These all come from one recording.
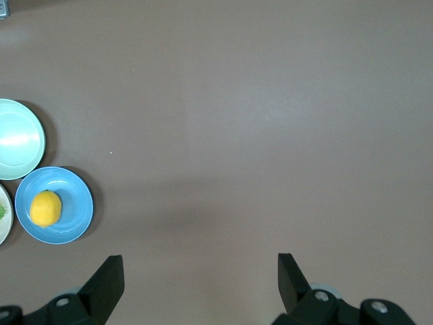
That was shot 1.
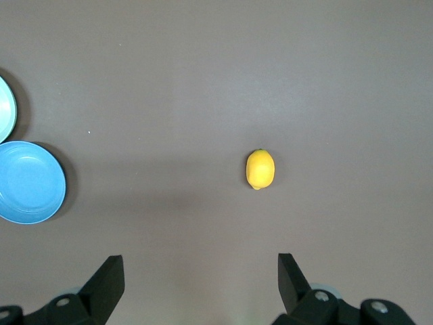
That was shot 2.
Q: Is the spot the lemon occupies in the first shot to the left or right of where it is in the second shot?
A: left
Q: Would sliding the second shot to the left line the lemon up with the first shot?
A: yes
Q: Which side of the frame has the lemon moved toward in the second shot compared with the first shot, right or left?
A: right
